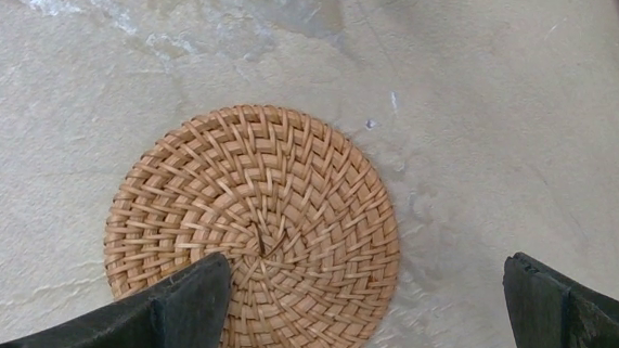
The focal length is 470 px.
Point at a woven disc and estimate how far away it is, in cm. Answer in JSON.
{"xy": [255, 188], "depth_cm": 15.8}
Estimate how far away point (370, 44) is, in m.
0.172
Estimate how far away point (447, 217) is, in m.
0.185
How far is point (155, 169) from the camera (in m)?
0.149
